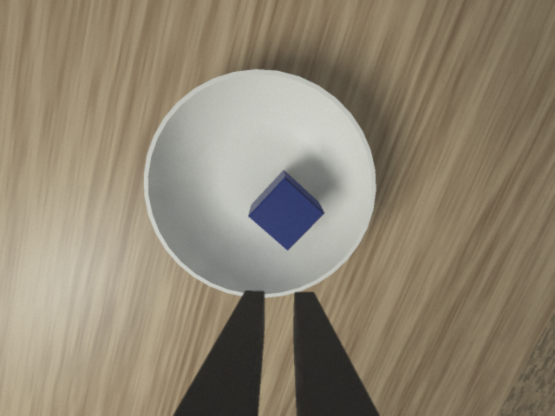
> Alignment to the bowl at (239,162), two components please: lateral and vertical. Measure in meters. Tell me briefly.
0.033 metres to the left and 0.028 metres up, then it's aligned.
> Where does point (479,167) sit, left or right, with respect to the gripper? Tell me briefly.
Right.
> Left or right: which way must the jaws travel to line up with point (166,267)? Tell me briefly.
Easy: left.
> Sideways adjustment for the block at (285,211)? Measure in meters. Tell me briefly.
It comes to 0.003 metres to the right.
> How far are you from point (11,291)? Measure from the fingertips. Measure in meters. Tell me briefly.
Distance is 0.308 metres.
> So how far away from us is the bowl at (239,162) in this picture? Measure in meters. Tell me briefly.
About 0.282 metres from the camera.
